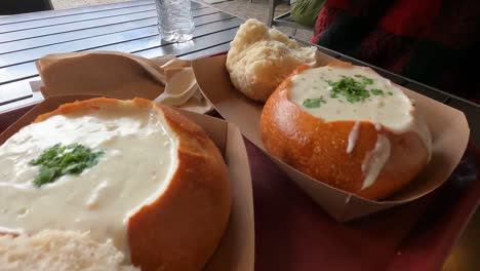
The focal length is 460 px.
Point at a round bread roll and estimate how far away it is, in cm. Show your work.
Position in the image: (347, 128)
Opposite edges: (267, 102), (429, 159)
Size in pixels = sqrt((429 - 267)^2 + (159 - 102)^2) = 172 px
Physical size ≈ 13.4 cm
Distance from the camera = focal length * physical size / size in pixels = 460 * 13.4 / 172 = 35.8 cm
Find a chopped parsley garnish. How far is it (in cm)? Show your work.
Position in the image: (64, 162)
Opposite edges: (33, 181), (102, 151)
Size in pixels = sqrt((102 - 33)^2 + (181 - 151)^2) = 75 px
Physical size ≈ 4.9 cm
Distance from the camera = focal length * physical size / size in pixels = 460 * 4.9 / 75 = 30.1 cm
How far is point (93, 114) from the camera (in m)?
0.35
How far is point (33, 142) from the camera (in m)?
0.32
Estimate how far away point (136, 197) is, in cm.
28.3
